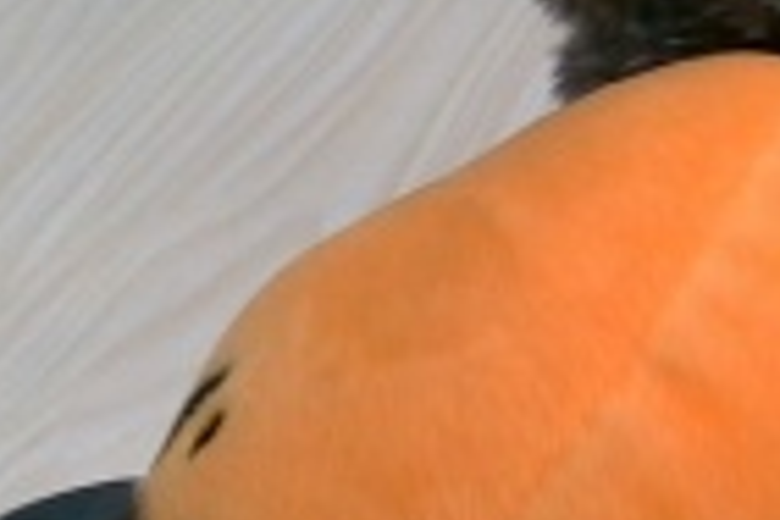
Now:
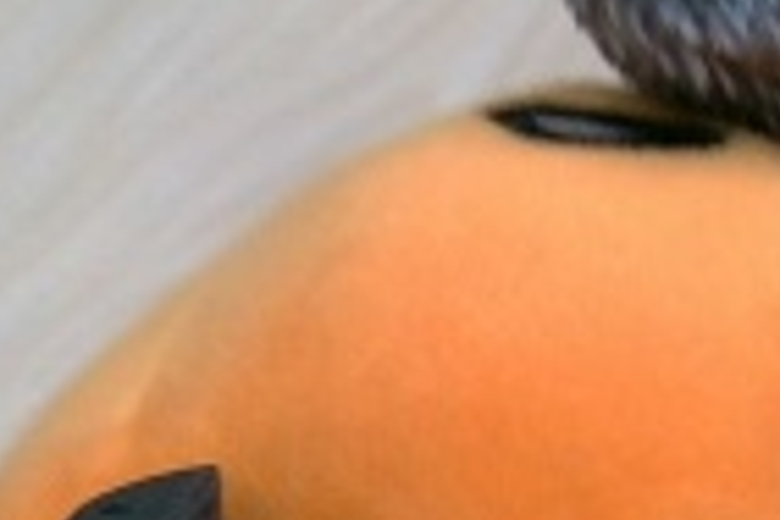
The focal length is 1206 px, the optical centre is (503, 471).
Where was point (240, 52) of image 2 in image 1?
[135, 194]
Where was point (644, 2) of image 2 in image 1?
moved
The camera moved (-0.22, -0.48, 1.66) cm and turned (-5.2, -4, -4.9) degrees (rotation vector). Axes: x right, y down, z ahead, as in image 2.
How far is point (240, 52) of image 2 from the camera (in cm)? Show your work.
Same point in image 1: (135, 194)
Lens distortion: small
Without the rotation = (135, 194) rotated by (5.2, 4, 4.9) degrees = (247, 55)
Shift in x = 247 - 240 = 7 px, too small to triangulate
Depth ≈ 27.9 cm
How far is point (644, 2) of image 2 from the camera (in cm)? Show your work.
Same point in image 1: it moved, so can't triangulate
Depth ≈ 11.7 cm
